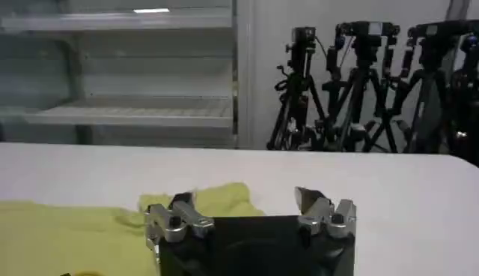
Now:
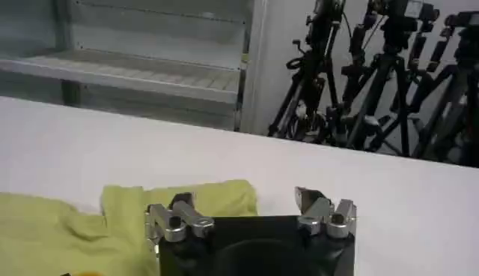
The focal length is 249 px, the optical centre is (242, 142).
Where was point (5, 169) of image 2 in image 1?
[63, 194]
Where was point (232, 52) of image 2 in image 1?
[223, 82]
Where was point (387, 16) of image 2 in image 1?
[355, 36]
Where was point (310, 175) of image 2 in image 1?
[291, 174]
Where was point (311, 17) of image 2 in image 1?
[290, 45]
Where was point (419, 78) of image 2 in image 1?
[395, 84]
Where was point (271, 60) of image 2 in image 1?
[260, 85]
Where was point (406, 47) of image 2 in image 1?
[375, 60]
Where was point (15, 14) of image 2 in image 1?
[36, 75]
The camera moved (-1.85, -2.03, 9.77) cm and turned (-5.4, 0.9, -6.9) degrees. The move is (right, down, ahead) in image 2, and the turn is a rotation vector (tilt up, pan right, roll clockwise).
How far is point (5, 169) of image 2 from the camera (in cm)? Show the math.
In image 1: (63, 194)
Lens distortion: small
With the camera's turn undone = (63, 194) rotated by (5.4, -0.9, 6.9) degrees = (55, 148)
Disparity in x = 55 − 5 = 50 px
Pixels from centre = 55 − 242 = -187 px
Depth = (focal length × move right − pixels from centre × move ahead) / disparity = (249 × (-1.85) − (-187) × 9.77) / 50 = (-460.65 − (-1826.99)) / 50 = 1366.34 / 50 = 27.3 cm
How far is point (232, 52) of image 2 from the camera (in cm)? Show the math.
In image 1: (223, 82)
Lens distortion: small
With the camera's turn undone = (223, 82) rotated by (5.4, -0.9, 6.9) degrees = (227, 54)
Disparity in x = 227 − 232 = -5 px, too small to triangulate
Depth ≈ 112.8 cm
